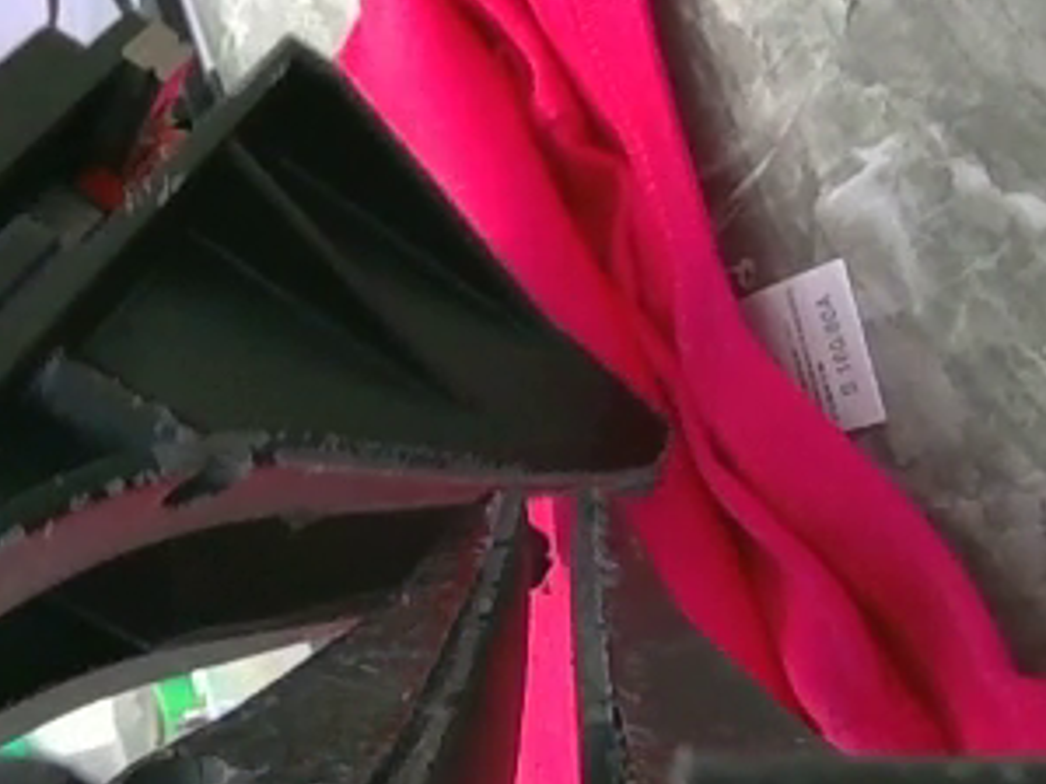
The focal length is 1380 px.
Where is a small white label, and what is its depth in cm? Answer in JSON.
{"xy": [806, 323], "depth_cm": 20.7}
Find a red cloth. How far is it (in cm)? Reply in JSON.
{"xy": [505, 50], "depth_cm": 25.4}
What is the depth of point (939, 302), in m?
0.180
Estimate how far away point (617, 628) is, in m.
0.105
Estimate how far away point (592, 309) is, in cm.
24.0
